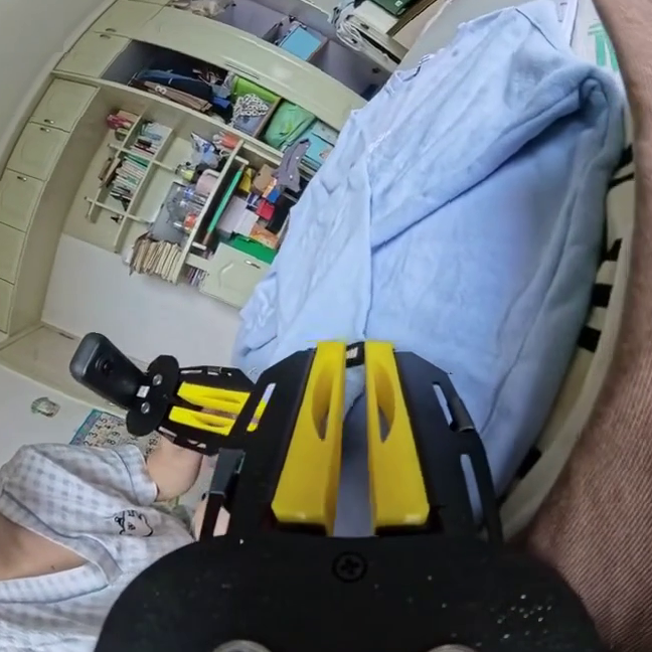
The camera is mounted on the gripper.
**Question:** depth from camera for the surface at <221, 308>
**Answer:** From the lens, the surface at <221, 308> is about 4.00 m away.

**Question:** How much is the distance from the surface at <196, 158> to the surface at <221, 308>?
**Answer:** The direct distance between the surface at <196, 158> and the surface at <221, 308> works out to 2.09 m.

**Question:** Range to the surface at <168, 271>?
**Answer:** Measured from the camera, the surface at <168, 271> is 2.93 m away.

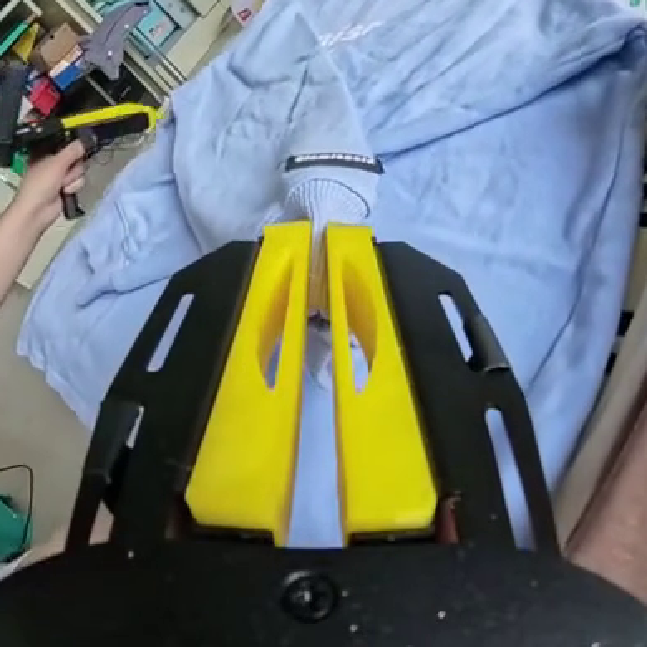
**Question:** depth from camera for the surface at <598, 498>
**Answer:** From the lens, the surface at <598, 498> is about 0.21 m away.

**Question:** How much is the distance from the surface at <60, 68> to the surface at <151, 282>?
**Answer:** The direct distance between the surface at <60, 68> and the surface at <151, 282> works out to 3.06 m.

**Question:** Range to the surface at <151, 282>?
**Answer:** Measured from the camera, the surface at <151, 282> is 0.55 m away.

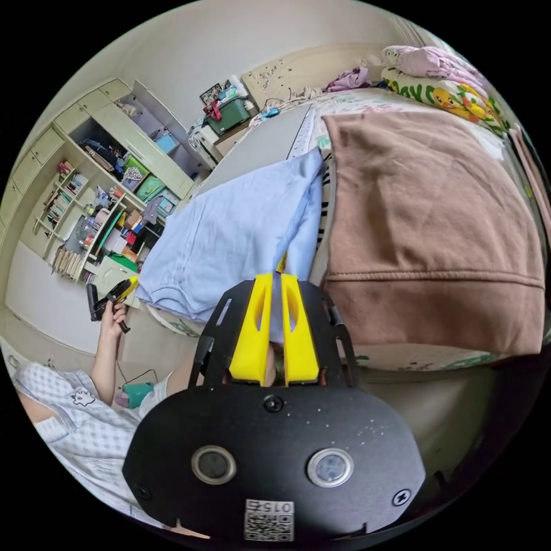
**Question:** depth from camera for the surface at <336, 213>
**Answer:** From the lens, the surface at <336, 213> is about 0.25 m away.

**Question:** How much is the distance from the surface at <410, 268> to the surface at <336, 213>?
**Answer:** The direct distance between the surface at <410, 268> and the surface at <336, 213> works out to 0.15 m.

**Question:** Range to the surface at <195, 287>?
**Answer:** Measured from the camera, the surface at <195, 287> is 0.39 m away.

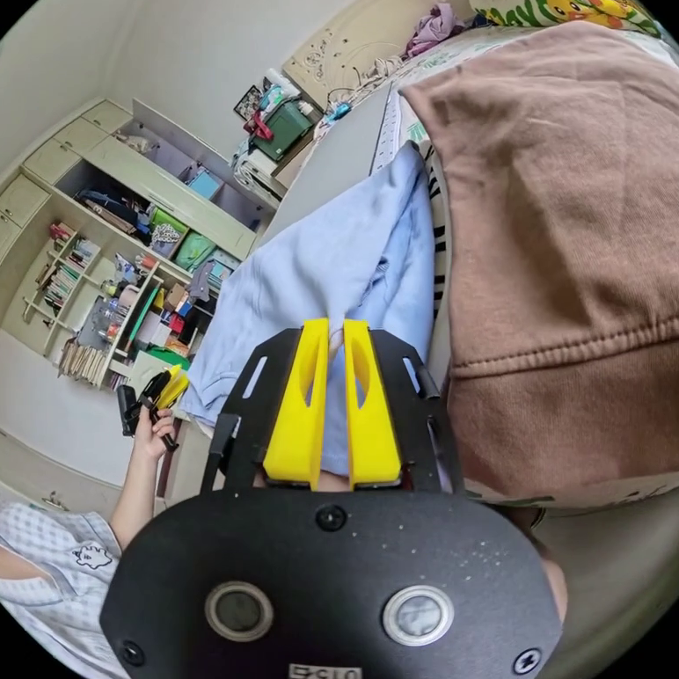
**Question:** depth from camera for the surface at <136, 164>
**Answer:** From the lens, the surface at <136, 164> is about 2.32 m away.

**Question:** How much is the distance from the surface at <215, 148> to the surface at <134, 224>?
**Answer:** The direct distance between the surface at <215, 148> and the surface at <134, 224> works out to 1.71 m.

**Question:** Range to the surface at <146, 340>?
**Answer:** Measured from the camera, the surface at <146, 340> is 2.76 m away.

